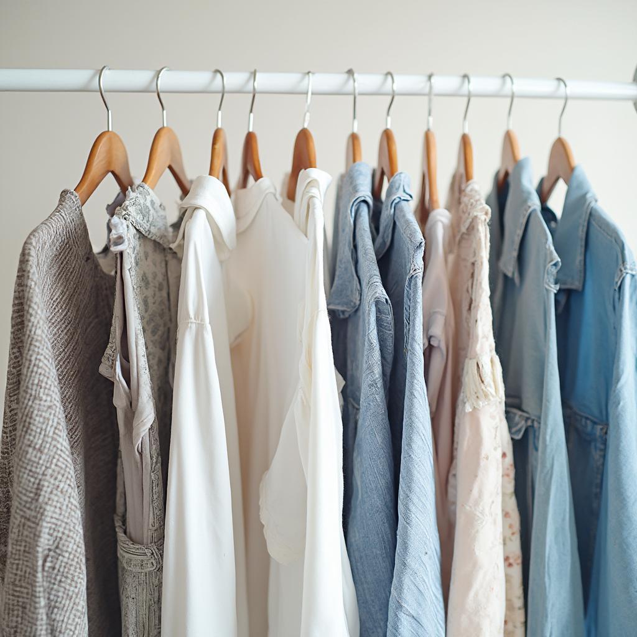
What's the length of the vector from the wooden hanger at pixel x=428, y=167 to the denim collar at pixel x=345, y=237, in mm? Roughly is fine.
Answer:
147 millimeters
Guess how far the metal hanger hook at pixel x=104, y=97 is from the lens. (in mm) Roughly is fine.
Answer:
961 millimeters
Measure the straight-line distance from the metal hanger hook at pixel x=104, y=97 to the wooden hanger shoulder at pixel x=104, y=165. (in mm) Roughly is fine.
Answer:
83 millimeters
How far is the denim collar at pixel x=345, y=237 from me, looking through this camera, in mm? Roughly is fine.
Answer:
942 millimeters
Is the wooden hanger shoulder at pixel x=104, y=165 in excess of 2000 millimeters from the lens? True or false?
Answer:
False
